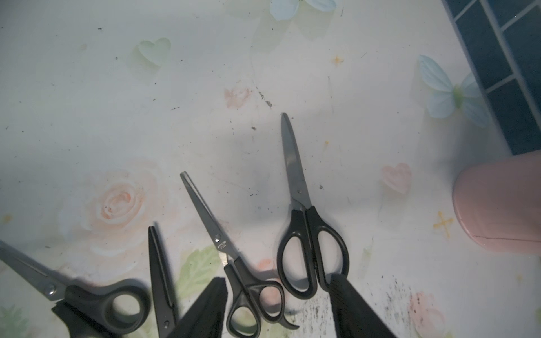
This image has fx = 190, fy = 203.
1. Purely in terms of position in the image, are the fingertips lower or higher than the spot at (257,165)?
lower
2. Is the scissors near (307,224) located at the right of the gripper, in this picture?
yes
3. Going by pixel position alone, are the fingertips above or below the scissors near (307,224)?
below
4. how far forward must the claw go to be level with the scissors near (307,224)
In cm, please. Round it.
8 cm
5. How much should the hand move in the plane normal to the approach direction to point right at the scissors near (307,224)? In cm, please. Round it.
3 cm right, 4 cm down
